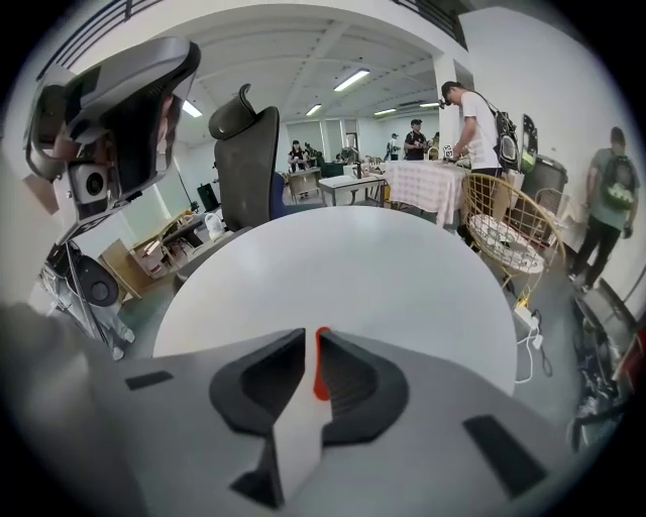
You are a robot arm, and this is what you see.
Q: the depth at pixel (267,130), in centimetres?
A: about 43.4 cm
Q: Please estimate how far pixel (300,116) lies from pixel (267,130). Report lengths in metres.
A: about 5.797 m
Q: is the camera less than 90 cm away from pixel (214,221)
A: yes
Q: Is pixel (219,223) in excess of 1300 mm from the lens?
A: no
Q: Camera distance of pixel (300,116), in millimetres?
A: about 4129 mm
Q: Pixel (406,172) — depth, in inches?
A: about 43.6 in
